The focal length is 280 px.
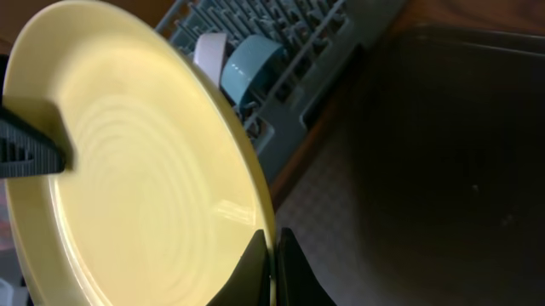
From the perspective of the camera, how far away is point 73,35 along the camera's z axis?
12.5cm

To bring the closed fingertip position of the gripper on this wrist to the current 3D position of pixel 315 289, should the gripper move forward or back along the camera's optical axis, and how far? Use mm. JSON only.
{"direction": "back", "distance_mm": 36}

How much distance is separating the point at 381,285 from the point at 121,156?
280 mm

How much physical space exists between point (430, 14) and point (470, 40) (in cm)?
7.9

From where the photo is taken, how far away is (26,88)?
153 millimetres

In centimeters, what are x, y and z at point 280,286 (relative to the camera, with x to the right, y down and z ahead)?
(0.2, 3.1, 6.3)

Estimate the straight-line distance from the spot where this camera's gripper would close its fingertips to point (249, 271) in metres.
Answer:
0.028

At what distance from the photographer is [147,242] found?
0.479 ft

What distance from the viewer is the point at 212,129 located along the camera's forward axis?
0.105 meters

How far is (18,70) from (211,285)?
150 mm

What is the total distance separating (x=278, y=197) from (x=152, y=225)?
27.2 cm

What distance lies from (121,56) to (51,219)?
12.7cm

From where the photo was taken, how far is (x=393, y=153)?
0.337m

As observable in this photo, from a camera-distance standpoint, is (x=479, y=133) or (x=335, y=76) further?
(x=335, y=76)

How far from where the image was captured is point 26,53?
138 mm

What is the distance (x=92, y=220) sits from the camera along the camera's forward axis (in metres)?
0.167

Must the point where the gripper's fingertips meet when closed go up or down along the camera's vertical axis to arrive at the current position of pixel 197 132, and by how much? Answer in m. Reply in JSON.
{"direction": "up", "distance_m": 0.043}

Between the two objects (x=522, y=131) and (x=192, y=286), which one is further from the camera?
(x=522, y=131)

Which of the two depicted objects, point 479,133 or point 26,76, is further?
point 479,133

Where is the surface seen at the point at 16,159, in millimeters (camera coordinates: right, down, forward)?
(-142, 4, 153)

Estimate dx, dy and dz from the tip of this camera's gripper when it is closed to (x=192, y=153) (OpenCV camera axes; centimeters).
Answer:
(-3.3, -3.4, 2.3)

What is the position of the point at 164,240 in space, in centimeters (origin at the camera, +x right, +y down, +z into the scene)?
(-5.3, 4.4, 13.8)

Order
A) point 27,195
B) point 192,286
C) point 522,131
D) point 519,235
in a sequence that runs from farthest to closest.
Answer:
point 522,131 > point 519,235 > point 27,195 > point 192,286

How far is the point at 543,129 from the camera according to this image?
266 mm

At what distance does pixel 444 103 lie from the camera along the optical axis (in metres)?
0.326

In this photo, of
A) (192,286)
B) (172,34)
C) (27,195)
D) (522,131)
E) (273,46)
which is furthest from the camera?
(172,34)

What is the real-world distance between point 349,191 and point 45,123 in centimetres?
30.6
